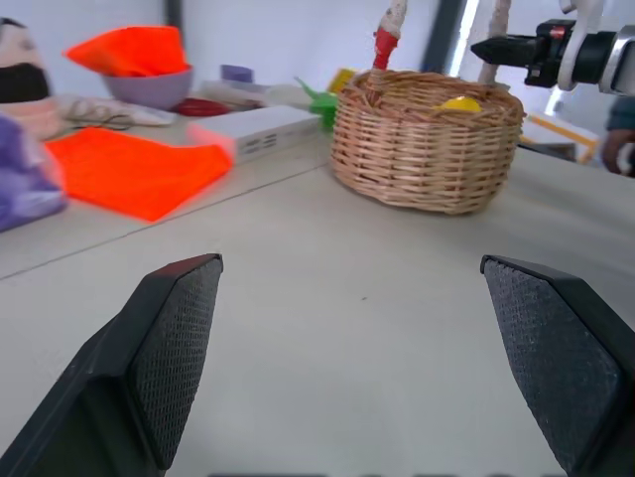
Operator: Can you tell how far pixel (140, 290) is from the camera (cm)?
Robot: 7.3 centimeters.
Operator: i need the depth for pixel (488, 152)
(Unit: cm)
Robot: 36.5 centimeters.
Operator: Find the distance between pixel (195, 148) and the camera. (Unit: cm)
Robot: 43.4 centimeters.
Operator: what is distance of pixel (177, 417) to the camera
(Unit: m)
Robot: 0.074 meters.
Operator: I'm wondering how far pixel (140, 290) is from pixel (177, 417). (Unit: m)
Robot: 0.025 meters.
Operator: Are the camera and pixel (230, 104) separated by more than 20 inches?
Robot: Yes.
